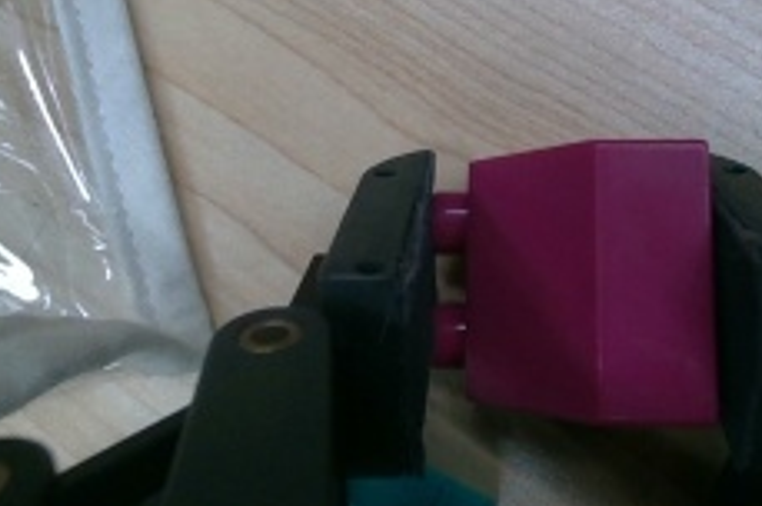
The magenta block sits 8 centimetres from the camera.
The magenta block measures 3 centimetres across.
